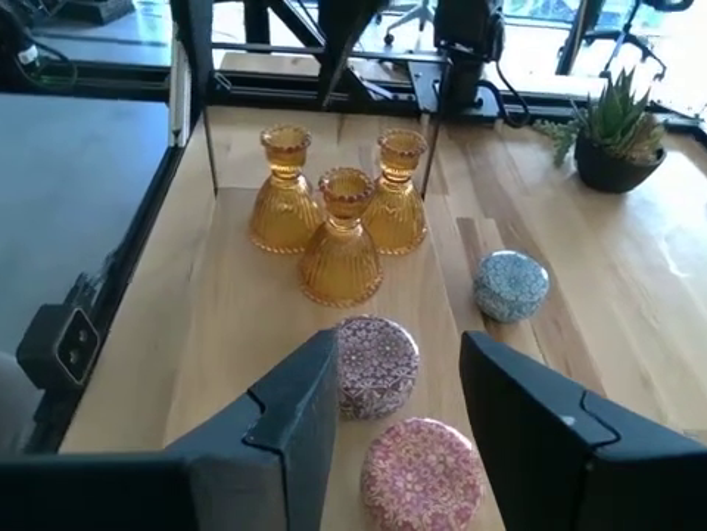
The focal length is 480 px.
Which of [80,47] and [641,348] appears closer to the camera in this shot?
[641,348]

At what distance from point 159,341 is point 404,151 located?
0.25 metres

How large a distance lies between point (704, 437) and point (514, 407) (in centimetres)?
39.0

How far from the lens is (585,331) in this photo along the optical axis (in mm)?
427

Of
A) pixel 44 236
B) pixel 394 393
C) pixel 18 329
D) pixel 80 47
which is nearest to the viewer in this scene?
pixel 394 393

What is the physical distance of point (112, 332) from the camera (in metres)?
0.39

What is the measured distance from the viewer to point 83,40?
9.780 ft

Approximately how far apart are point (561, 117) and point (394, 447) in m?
0.61

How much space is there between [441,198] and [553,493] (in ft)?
1.66

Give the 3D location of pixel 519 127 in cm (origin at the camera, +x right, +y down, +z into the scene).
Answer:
(24.2, -20.1, 68.9)

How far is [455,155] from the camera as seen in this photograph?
24.62 inches

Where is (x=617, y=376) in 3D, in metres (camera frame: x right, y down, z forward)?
(0.223, 0.094, 0.394)

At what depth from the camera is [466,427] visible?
11.96 inches

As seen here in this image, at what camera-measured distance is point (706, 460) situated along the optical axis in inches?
1.60

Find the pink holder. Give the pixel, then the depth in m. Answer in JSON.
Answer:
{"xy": [420, 465], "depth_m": 0.246}

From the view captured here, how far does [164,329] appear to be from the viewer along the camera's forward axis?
0.40 metres

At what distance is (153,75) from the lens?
68.1cm

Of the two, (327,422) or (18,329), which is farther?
(18,329)
